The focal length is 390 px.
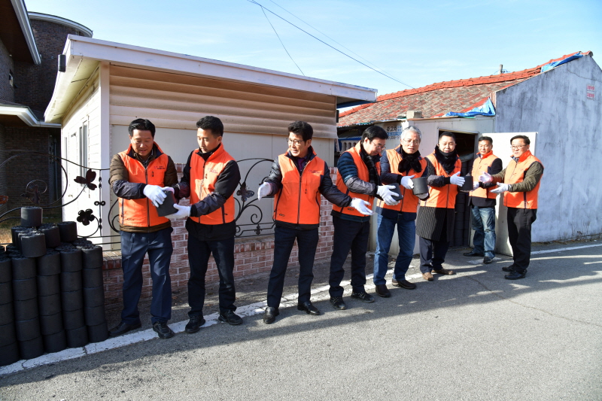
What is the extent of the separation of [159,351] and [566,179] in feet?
31.6

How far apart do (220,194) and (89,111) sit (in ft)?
11.3

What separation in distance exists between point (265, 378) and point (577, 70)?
1033 cm

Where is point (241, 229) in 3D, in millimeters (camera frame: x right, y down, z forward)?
(-922, 441, 5980)

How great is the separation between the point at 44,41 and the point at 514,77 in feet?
60.1

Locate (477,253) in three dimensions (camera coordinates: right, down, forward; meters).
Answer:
(3.02, 0.91, 6.64)

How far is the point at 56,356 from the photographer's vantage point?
304 centimetres

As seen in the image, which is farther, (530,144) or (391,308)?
(530,144)

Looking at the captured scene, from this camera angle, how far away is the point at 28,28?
466 inches

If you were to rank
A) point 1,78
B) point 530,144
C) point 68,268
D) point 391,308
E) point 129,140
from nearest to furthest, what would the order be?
point 68,268
point 391,308
point 129,140
point 530,144
point 1,78

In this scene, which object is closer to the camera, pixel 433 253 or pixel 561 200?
pixel 433 253

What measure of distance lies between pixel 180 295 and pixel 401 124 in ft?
15.1

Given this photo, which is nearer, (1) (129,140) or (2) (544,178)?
(1) (129,140)

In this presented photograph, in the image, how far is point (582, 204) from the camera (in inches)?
379

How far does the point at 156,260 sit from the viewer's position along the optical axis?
11.4ft

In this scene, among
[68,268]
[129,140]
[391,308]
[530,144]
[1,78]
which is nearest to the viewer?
[68,268]

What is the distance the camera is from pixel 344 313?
4.05 metres

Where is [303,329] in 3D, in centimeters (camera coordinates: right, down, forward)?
(2, 121, 363)

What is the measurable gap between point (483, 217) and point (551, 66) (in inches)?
194

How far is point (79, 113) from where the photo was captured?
6703mm

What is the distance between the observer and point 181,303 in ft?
13.9

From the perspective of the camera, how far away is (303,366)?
2986 mm

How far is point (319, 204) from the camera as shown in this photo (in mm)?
3969
